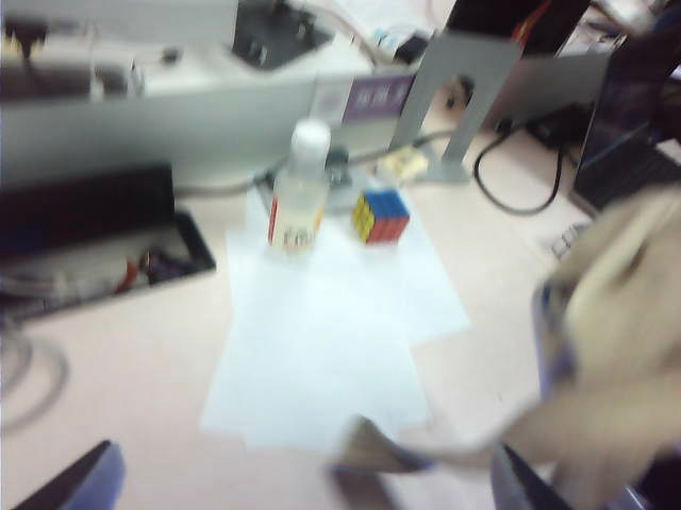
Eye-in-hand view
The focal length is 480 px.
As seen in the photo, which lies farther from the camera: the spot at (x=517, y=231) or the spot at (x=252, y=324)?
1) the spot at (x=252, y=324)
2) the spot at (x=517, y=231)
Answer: 2
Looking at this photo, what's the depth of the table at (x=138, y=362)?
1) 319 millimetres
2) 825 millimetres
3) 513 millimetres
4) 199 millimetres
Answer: 3
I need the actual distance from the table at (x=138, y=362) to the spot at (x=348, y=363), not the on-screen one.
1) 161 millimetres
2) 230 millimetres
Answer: 2
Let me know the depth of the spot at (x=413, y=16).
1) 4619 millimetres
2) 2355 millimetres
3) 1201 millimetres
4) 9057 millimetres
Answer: 3
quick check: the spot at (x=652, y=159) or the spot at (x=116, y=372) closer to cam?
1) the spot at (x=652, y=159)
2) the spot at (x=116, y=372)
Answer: 2
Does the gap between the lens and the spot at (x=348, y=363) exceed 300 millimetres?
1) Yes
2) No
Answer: 1
